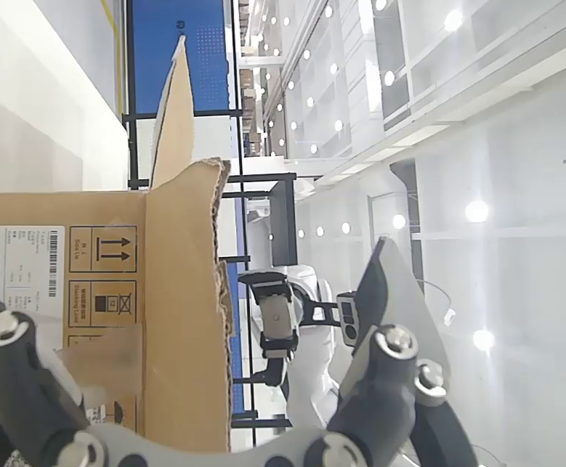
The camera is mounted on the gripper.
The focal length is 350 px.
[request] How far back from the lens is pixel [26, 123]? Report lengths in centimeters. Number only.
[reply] 33.6
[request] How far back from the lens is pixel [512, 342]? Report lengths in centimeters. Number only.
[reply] 421.8
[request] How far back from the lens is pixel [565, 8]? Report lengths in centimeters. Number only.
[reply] 385.3
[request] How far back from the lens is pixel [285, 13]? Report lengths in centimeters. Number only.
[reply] 503.2
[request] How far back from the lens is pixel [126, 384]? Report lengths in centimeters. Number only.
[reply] 21.7
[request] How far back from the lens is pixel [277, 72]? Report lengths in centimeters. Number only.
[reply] 546.7
